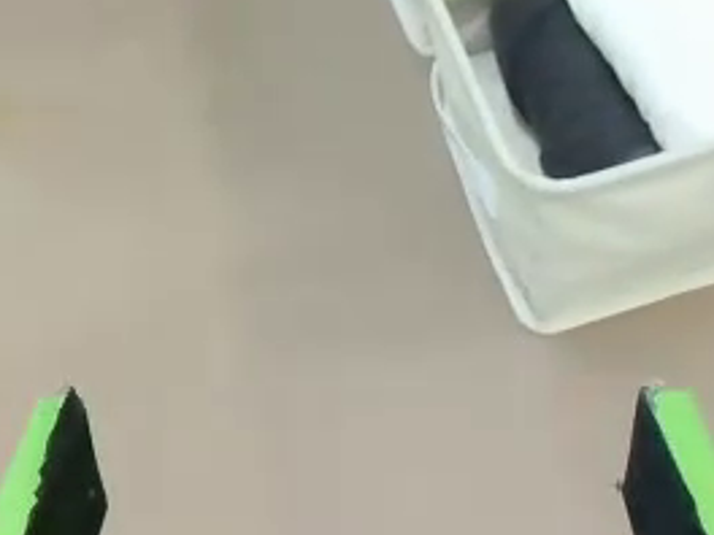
(1) I need to know which is nearer the camera, the spot at pixel (x=58, y=101) or the spot at pixel (x=187, y=401).
Solution: The spot at pixel (x=187, y=401) is closer.
(2) Along the viewing direction, how far away is the spot at pixel (x=577, y=55)?
Solution: About 54.4 cm.
(3) If I'm looking through this camera, how far away is the spot at pixel (x=431, y=466)?
Solution: It's 53.5 cm away.
(4) Estimate depth: the spot at pixel (x=415, y=425).
Solution: Estimated at 54.8 cm.
